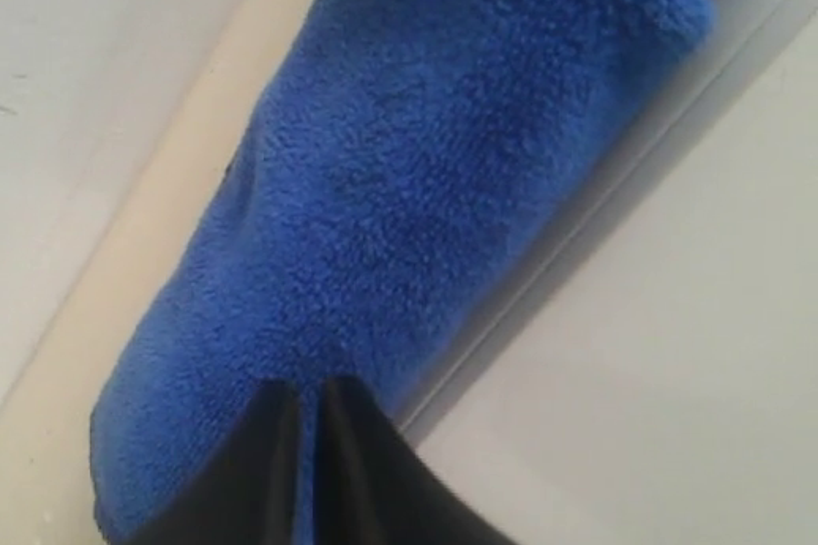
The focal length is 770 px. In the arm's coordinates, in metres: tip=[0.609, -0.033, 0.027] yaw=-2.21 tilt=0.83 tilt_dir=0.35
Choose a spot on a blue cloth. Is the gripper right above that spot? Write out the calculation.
Blue cloth: pixel (439, 188)
Spot straight below the gripper: (469, 436)
Offset right in the picture ≈ 0.016 m (measured parallel to the ground, though from here the point appears left of the landing spot)
Offset up in the picture ≈ 0.043 m
Picture right, in the arm's axes = (cos(yaw), sin(yaw)) = (cos(-2.21), sin(-2.21)) = (-0.597, -0.803)
Picture up, in the arm's axes = (-sin(yaw), cos(yaw)) = (0.803, -0.597)
Move = offset right × picture right + offset up × picture up = 0.016 × (-0.597, -0.803) + 0.043 × (0.803, -0.597) = (0.025, -0.039) m
Goal = tip + move = (0.609, -0.033) + (0.025, -0.039) = (0.634, -0.072) m
Length of the move = √(0.025² + (-0.039)²) = 0.046 m
Lined up (within 0.02 m)? 0.046 ≥ 0.02, so no
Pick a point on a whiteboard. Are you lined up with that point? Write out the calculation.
Whiteboard: pixel (660, 458)
Spot straight below the gripper: (469, 436)
Offset right in the picture ≈ 0.036 m
Offset up in the picture ≈ 0.000 m
Picture right, in the arm's axes = (cos(yaw), sin(yaw)) = (cos(-2.21), sin(-2.21)) = (-0.597, -0.803)
Picture up, in the arm's axes = (-sin(yaw), cos(yaw)) = (0.803, -0.597)
Move = offset right × picture right + offset up × picture up = 0.036 × (-0.597, -0.803) + 0.000 × (0.803, -0.597) = (-0.021, -0.029) m
Goal = tip + move = (0.609, -0.033) + (-0.021, -0.029) = (0.588, -0.062) m
Length of the move = √((-0.021)² + (-0.029)²) = 0.036 m
Lined up (within 0.02 m)? 0.036 ≥ 0.02, so no
